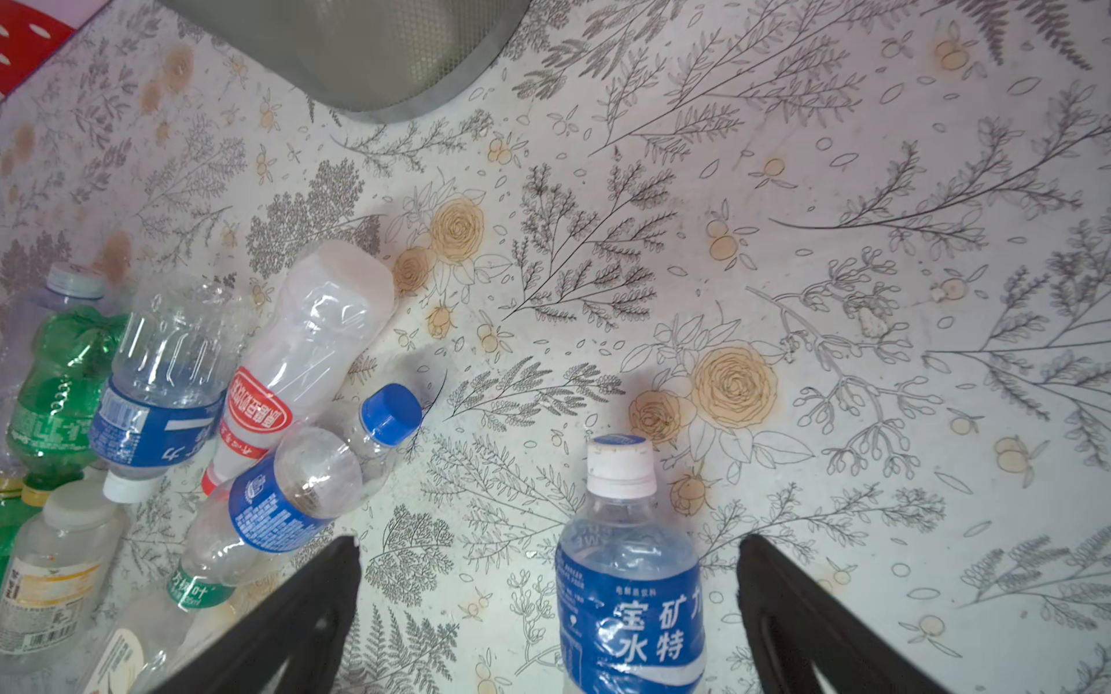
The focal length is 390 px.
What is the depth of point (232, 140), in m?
0.320
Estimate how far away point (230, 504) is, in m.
0.227
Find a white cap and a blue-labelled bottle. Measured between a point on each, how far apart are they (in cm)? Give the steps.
White cap: pixel (619, 454), depth ~ 16.9 cm
Blue-labelled bottle: pixel (626, 560), depth ~ 15.7 cm
Offset across the image ~ 3.6 cm
Depth offset = 16.9 - 15.7 = 1.2 cm
Straight-line distance = sqrt(offset across the image**2 + depth offset**2) = sqrt(3.6**2 + 1.2**2) = 3.8 cm
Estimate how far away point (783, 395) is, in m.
0.188
